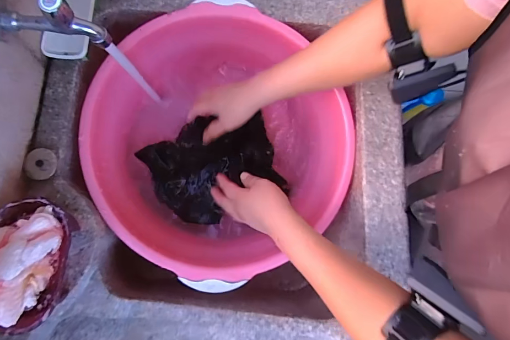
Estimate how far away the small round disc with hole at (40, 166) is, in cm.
47.0
